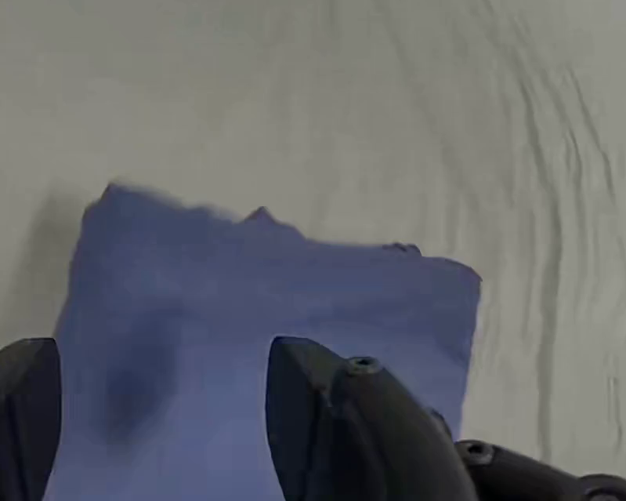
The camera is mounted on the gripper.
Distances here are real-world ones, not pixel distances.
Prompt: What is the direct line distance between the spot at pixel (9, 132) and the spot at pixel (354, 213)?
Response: about 21.1 cm

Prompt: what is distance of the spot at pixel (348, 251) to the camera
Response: about 27.5 cm

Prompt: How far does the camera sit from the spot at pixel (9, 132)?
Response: about 18.8 cm

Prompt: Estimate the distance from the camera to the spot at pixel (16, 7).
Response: about 19.4 cm

